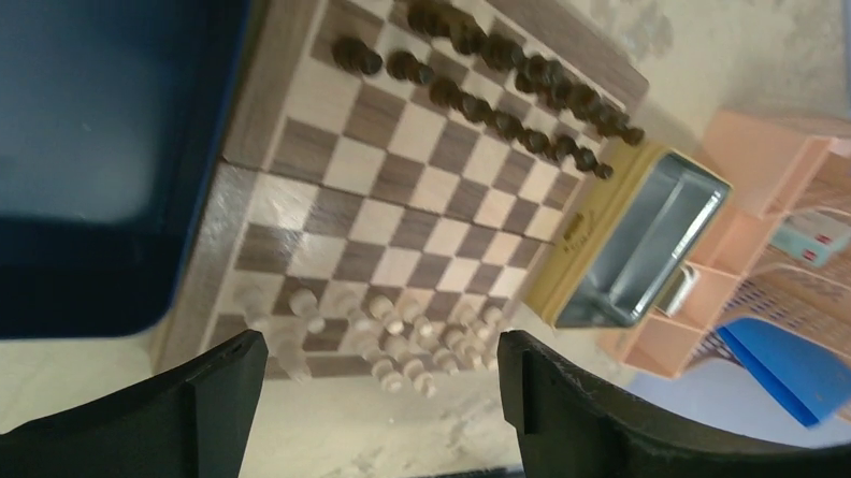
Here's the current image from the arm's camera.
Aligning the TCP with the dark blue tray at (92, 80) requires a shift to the left.
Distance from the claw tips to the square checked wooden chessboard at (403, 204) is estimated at 0.15 meters.
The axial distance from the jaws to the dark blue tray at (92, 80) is 0.11 meters.
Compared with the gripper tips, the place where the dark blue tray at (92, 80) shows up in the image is higher.
